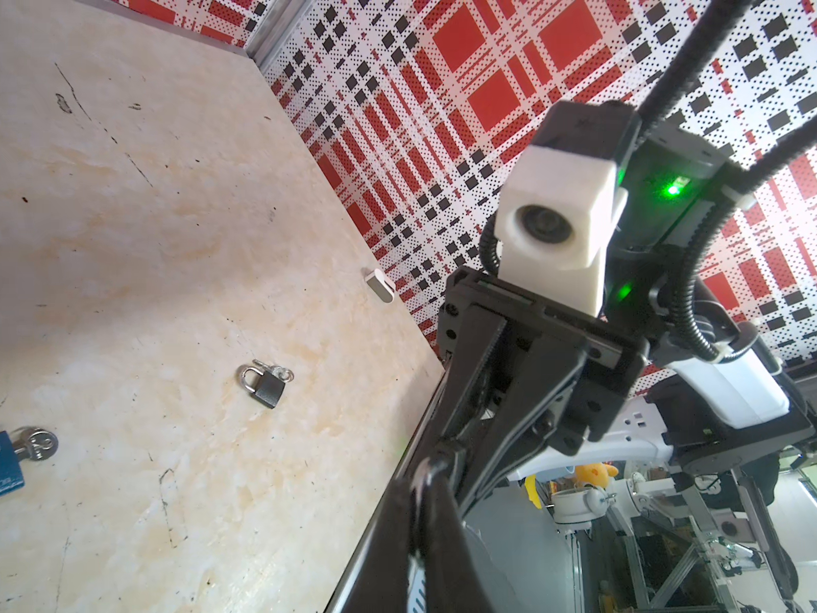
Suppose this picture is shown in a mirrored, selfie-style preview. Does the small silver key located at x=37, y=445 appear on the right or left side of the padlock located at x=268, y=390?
Right.
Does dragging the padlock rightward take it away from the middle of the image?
No.
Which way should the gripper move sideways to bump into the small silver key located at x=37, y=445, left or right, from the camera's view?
Left.
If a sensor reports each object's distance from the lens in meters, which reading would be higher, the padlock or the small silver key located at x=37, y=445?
The padlock.
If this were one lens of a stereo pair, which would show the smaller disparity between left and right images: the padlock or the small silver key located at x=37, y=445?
The padlock.
